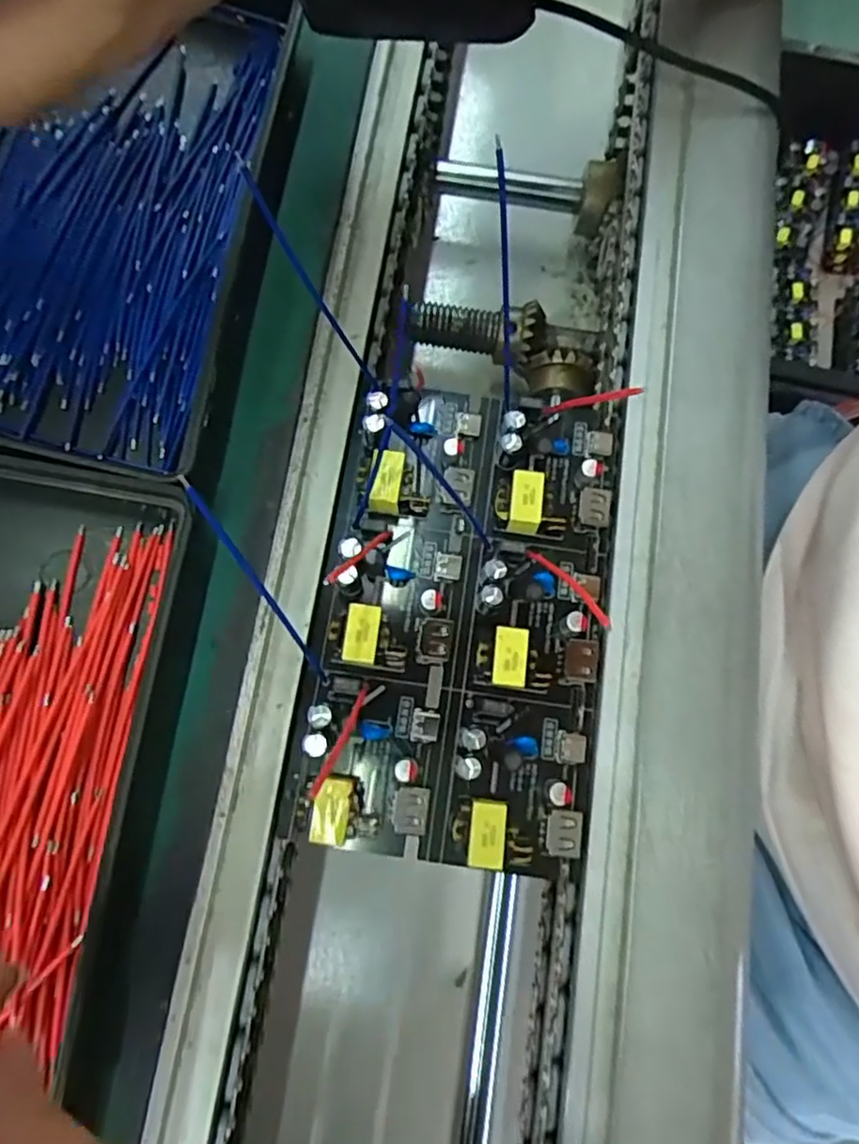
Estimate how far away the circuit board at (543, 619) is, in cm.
21.1
